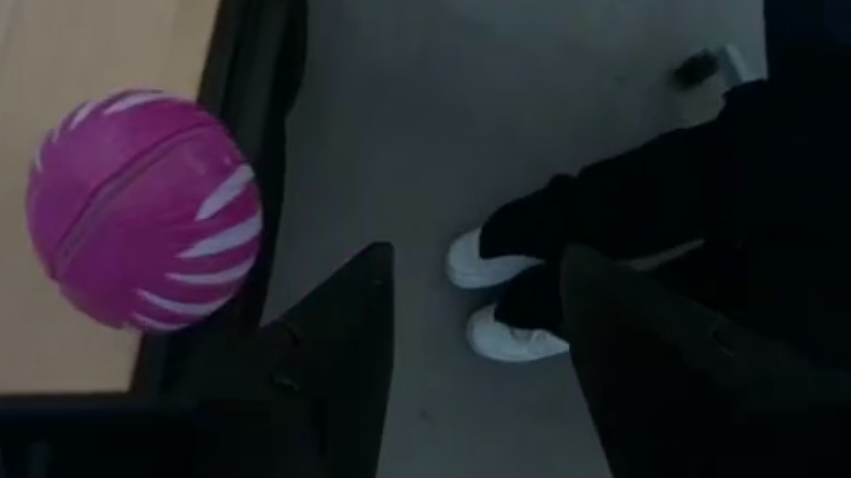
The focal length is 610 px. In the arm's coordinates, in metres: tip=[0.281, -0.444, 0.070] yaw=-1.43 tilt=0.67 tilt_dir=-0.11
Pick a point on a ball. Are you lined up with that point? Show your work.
Ball: pixel (144, 210)
Where the gripper would land, going straight down: (417, 305)
Error right in the picture ~ -0.065 m
Error up in the picture ~ 0.015 m
Picture right, in the arm's axes = (cos(yaw), sin(yaw)) = (cos(-1.43), sin(-1.43)) = (0.140, -0.990)
Picture up, in the arm's axes = (-sin(yaw), cos(yaw)) = (0.990, 0.140)
Move = error right * picture right + error up * picture up = -0.065 * (0.140, -0.990) + 0.015 * (0.990, 0.140) = (0.006, 0.066) m
New position = tip + move = (0.281, -0.444) + (0.006, 0.066) = (0.287, -0.378) m
Distance to move = sqrt(0.006**2 + 0.066**2) = 0.066 m
Lined up (within 0.02 m)? 0.066 >= 0.02, so no
